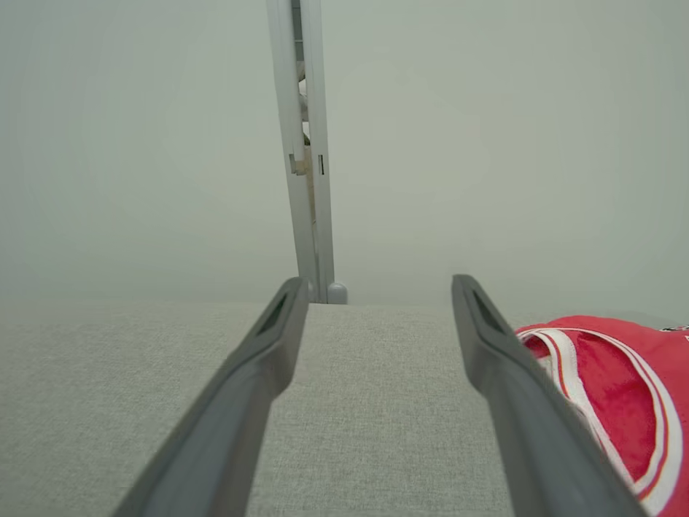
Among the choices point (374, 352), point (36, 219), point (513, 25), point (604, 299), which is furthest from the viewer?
point (36, 219)

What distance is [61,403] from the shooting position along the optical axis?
1.013ft

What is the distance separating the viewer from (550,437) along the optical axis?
59mm

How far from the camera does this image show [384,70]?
1.887 feet

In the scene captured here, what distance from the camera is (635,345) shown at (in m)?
0.253

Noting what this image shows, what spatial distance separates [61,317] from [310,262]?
16.12 inches

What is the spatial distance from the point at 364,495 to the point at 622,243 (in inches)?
26.17

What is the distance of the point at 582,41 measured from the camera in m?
0.516

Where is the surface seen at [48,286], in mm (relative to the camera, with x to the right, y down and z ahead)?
(-697, 65, 867)

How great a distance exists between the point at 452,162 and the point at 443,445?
0.486 m

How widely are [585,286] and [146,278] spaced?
91.7 centimetres

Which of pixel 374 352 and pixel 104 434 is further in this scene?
pixel 374 352

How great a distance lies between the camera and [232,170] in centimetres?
68.2

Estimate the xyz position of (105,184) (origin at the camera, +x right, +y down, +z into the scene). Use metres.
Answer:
(-0.473, -0.147, 0.730)

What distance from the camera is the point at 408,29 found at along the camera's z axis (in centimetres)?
54.6

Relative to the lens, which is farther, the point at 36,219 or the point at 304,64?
the point at 36,219

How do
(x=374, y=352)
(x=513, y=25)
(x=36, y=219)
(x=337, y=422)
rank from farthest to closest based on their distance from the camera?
(x=36, y=219) → (x=513, y=25) → (x=374, y=352) → (x=337, y=422)

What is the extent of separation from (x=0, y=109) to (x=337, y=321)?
0.796 m

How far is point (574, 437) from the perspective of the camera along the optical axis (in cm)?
5.8

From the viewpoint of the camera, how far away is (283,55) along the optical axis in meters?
0.585

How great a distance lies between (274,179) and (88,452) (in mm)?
507

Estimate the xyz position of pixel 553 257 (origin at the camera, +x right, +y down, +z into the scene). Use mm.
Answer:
(396, -3, 655)

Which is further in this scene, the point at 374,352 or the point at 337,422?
the point at 374,352
